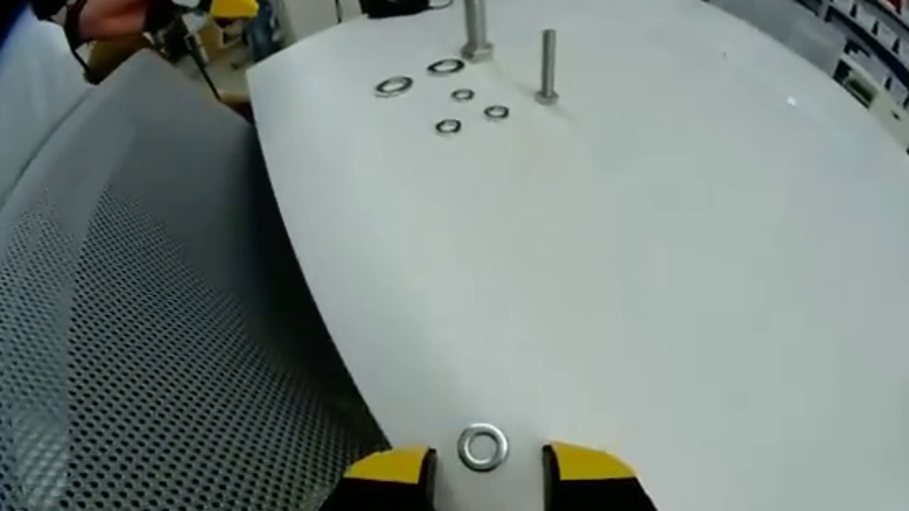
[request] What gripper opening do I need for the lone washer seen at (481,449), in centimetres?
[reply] Around 2 centimetres, I'd say.
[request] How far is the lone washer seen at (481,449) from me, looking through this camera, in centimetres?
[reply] Depth: 13 centimetres.
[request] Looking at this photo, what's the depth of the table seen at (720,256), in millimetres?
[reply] Around 158 millimetres.
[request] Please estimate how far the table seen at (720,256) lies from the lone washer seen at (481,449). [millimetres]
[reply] The distance is about 162 millimetres.
